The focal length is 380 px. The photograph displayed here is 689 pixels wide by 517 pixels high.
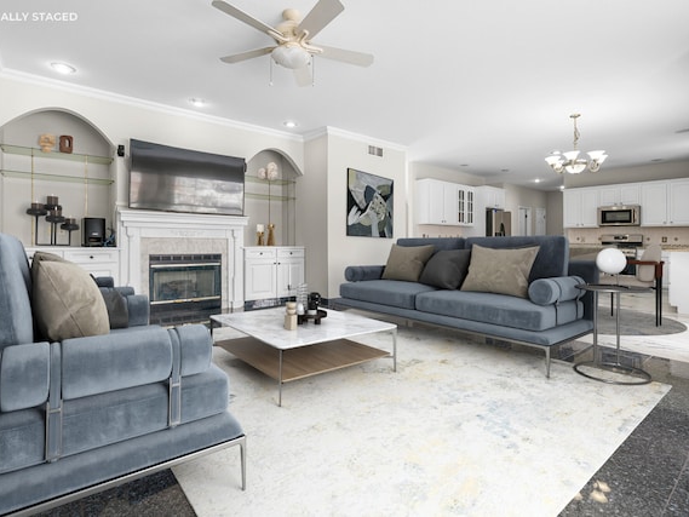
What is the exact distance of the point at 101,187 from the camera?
472 cm

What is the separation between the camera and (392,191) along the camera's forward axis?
6.57 m

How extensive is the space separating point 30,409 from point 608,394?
2.95 meters

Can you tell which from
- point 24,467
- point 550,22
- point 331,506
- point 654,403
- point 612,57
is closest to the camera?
point 24,467

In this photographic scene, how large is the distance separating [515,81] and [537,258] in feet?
6.63

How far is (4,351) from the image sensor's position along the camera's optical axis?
105 centimetres

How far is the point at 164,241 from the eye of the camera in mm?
4758

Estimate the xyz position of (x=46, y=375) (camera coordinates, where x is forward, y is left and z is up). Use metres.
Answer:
(1.09, 0.87, -0.34)

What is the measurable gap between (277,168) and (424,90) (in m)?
2.73

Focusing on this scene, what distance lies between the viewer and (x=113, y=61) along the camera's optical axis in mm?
3603

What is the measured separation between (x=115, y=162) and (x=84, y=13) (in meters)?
1.93

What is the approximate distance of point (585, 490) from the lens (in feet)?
4.79

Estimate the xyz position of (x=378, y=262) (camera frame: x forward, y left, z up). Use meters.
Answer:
(6.53, -0.59, -0.06)

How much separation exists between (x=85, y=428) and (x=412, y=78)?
160 inches

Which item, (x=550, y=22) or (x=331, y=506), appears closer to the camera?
(x=331, y=506)

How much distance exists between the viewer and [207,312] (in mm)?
4934

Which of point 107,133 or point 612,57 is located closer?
point 612,57

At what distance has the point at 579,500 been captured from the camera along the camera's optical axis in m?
1.40

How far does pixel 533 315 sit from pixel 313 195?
3923mm

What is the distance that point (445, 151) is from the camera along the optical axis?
23.5 feet

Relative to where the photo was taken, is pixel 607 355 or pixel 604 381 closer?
pixel 604 381

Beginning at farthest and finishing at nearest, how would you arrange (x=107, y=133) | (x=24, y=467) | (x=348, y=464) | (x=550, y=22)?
(x=107, y=133)
(x=550, y=22)
(x=348, y=464)
(x=24, y=467)

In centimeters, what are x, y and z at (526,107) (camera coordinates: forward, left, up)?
(484, -233, 194)
